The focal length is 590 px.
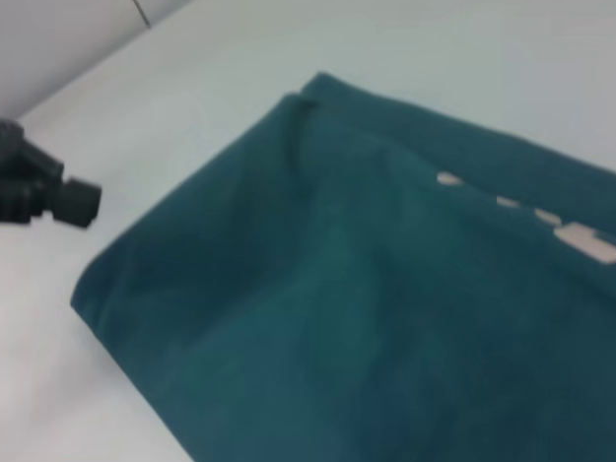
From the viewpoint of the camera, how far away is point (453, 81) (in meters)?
0.424

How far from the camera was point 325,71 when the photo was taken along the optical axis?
0.492 m

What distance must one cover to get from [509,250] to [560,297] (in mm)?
36

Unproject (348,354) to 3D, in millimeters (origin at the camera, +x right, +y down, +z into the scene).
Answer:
(20, 62, 299)

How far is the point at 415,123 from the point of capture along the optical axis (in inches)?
15.82

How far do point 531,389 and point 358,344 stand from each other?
8.4cm

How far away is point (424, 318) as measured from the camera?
298 mm

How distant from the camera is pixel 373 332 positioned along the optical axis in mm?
302

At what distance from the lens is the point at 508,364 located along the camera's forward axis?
268 millimetres

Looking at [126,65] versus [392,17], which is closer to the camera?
[392,17]

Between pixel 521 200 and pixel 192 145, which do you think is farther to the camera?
pixel 192 145

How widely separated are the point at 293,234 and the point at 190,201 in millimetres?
84

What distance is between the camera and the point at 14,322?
41.0 cm

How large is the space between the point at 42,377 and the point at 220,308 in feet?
0.391

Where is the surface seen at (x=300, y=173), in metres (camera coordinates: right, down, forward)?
(-0.005, -0.038, 0.400)

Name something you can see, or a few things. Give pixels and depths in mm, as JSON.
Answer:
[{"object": "shirt", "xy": [386, 310], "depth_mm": 308}]

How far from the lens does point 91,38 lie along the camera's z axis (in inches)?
26.55

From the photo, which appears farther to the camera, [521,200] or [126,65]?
[126,65]
